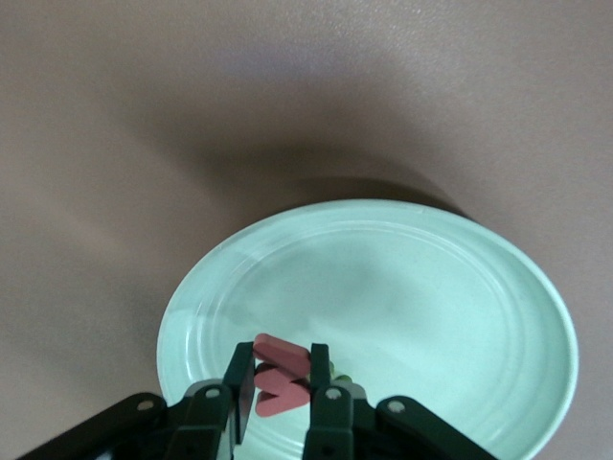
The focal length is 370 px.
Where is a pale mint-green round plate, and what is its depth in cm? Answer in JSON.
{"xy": [428, 309], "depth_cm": 18.4}
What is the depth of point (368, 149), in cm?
15.8
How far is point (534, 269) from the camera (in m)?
0.15
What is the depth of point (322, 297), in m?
0.18
